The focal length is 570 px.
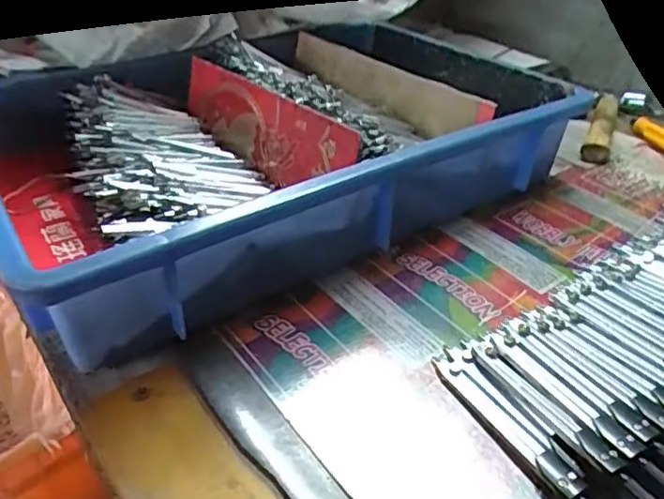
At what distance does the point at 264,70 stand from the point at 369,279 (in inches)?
7.79

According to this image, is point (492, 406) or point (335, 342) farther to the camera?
point (335, 342)

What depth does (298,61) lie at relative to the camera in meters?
0.577

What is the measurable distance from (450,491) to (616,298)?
17.1 centimetres

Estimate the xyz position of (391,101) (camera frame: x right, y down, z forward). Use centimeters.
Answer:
(4.9, -12.3, 47.7)

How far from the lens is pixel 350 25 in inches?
22.82

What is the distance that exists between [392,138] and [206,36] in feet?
0.760

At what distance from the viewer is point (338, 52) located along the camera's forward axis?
508mm

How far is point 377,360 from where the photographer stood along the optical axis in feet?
1.047

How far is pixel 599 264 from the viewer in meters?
0.392

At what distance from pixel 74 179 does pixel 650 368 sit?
0.383m

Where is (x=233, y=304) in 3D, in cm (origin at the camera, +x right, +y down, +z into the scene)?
(-5.8, 3.2, 33.9)

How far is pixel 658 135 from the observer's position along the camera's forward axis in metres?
0.536

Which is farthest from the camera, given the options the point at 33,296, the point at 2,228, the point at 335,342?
the point at 335,342

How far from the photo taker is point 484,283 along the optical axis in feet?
1.246

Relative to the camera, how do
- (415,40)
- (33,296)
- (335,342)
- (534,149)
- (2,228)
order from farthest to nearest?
(415,40) > (534,149) > (335,342) > (2,228) > (33,296)

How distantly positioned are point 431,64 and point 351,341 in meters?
0.328

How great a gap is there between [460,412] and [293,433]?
3.43 inches

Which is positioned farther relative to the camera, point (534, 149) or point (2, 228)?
point (534, 149)

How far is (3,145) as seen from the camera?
0.497 metres

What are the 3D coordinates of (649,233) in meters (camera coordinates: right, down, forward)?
(0.231, -0.012, 0.418)

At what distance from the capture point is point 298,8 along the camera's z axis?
547mm

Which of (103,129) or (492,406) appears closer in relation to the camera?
(492,406)
